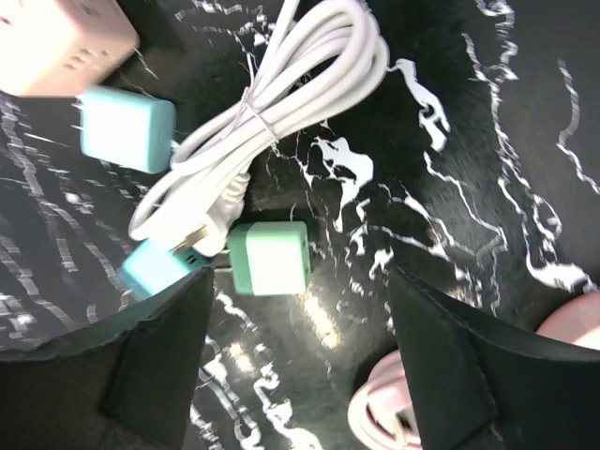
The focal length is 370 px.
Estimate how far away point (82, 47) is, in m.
0.18
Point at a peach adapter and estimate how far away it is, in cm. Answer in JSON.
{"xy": [61, 46], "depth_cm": 17.1}
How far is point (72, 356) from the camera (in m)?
0.06
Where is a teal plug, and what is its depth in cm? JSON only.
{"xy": [269, 257], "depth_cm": 21.5}
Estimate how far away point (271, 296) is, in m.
0.26
